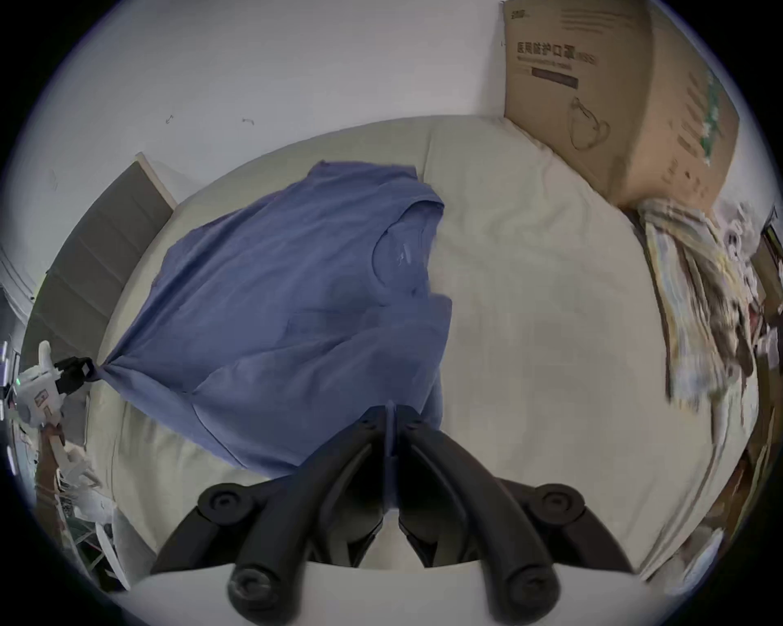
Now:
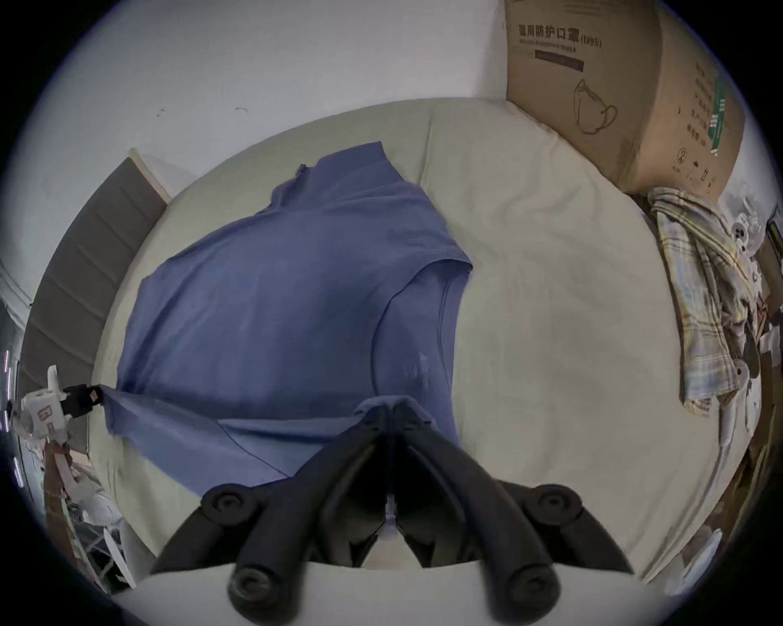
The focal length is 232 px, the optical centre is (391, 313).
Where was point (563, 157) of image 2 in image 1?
[556, 173]
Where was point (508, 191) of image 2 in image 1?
[500, 208]
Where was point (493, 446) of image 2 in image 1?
[482, 444]
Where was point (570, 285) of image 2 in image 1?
[557, 295]
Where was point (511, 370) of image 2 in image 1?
[498, 373]
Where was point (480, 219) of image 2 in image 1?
[473, 234]
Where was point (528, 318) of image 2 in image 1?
[515, 326]
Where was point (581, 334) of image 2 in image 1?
[566, 341]
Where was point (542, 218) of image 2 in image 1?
[531, 233]
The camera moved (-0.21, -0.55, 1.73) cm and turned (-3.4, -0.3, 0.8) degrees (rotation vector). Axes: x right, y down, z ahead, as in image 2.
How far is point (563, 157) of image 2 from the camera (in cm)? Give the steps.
Same point in image 1: (556, 173)
Lens distortion: too large to triangulate
Estimated depth ~ 29.2 cm
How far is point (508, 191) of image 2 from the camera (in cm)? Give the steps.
Same point in image 1: (500, 208)
Lens distortion: too large to triangulate
Estimated depth ~ 25.2 cm
